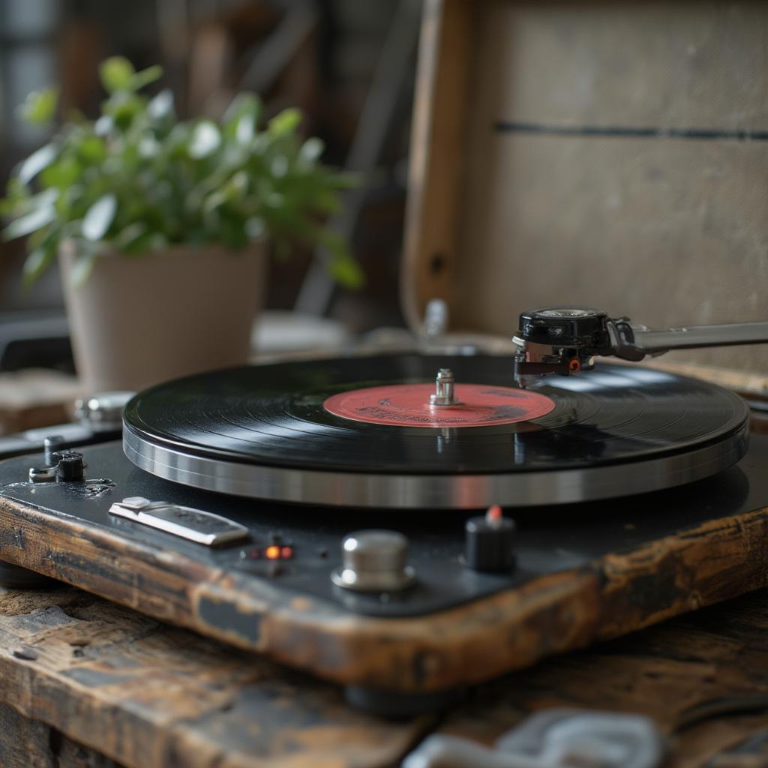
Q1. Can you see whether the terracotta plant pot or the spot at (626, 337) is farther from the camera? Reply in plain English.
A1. The terracotta plant pot is deeper.

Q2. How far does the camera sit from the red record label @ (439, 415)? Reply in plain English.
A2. Close to 0.837 metres.

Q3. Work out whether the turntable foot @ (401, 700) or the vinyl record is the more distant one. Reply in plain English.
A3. The vinyl record is deeper.

